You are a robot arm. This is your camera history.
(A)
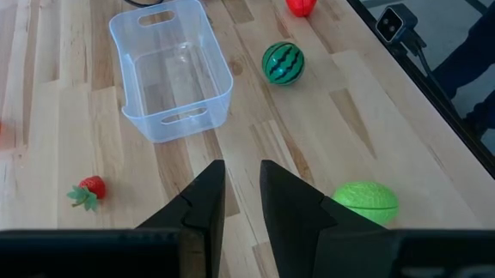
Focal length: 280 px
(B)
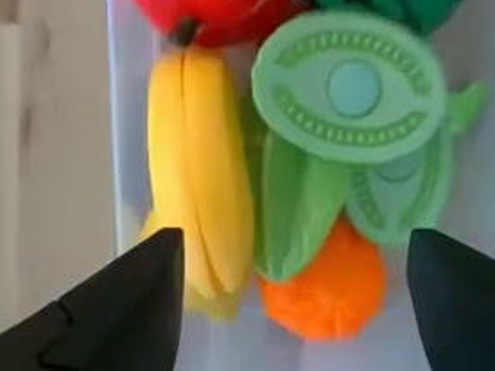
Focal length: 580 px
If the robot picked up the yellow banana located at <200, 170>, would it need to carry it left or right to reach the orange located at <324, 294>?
right
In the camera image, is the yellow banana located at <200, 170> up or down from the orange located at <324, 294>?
up
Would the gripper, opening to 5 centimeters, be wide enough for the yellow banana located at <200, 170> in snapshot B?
Yes.
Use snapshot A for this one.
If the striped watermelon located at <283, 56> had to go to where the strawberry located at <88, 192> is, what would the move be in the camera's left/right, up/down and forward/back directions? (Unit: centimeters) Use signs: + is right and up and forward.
(-24.7, -17.9, -6.3)
